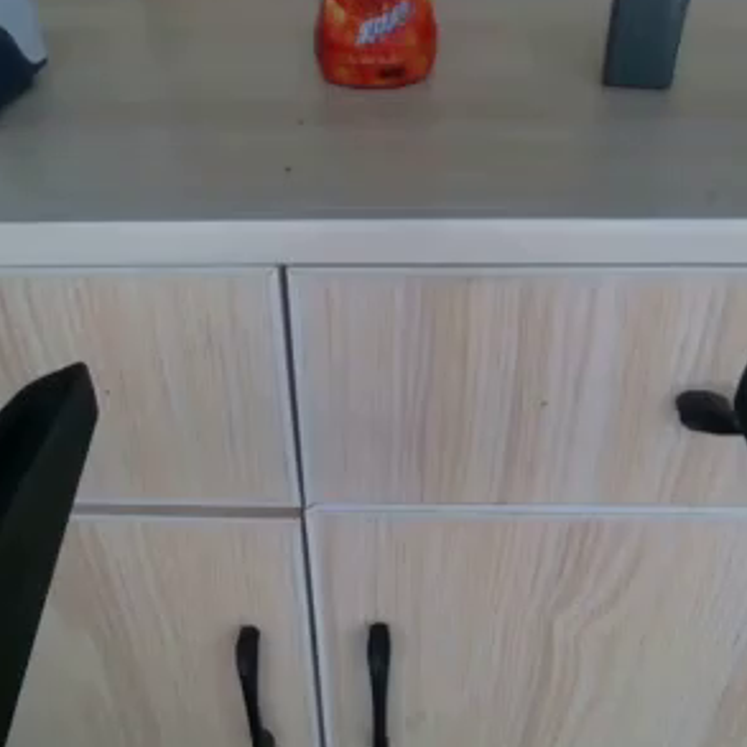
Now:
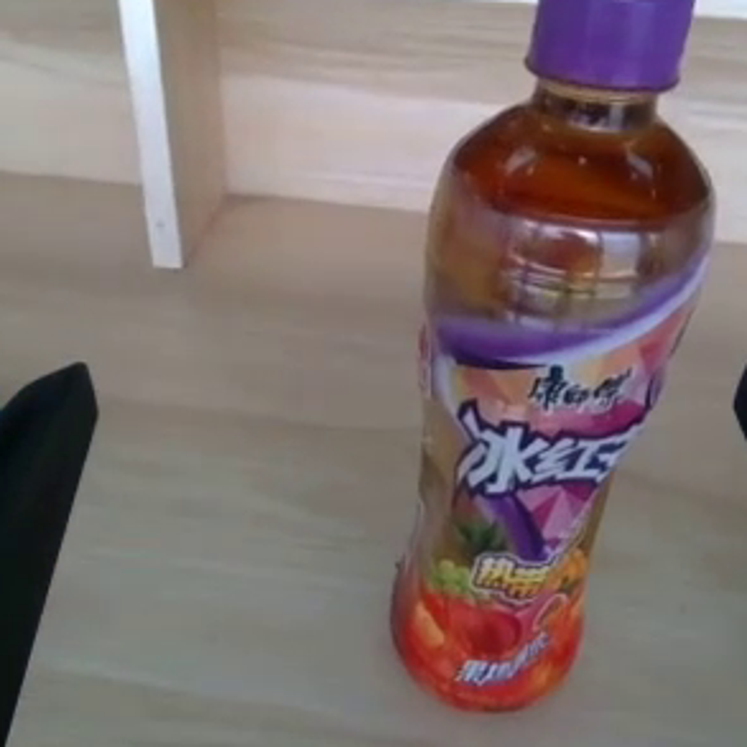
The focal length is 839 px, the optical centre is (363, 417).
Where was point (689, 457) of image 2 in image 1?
[520, 14]
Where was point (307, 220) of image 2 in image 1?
out of view
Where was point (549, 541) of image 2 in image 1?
out of view
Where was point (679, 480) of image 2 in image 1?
[512, 21]
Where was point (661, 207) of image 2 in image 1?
out of view
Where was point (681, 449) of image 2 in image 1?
[515, 11]
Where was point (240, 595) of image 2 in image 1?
[211, 76]
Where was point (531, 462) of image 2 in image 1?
out of view
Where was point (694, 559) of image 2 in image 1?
[521, 44]
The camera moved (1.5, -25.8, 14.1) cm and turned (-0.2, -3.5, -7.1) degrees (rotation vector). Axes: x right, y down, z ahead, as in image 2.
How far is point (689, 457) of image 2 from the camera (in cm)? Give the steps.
Match in image 1: (520, 14)
Lens distortion: small
Without the rotation = (520, 14) rotated by (0.2, 3.5, 7.1) degrees = (624, 30)
Disparity in y = 30 - 457 = -427 px
Pixels from centre = 30 - 417 = -387 px
Depth = (focal length * move down - pixels from centre * move ahead) / disparity = (839 * (-25.8) - (-387) * 14.1) / (-427) = (-21646.2 - (-5456.7)) / (-427) = -16189.5 / (-427) = 37.9 cm
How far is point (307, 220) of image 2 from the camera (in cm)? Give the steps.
Match in image 1: out of view, so can't triangulate
Estimated depth ≈ 53.3 cm
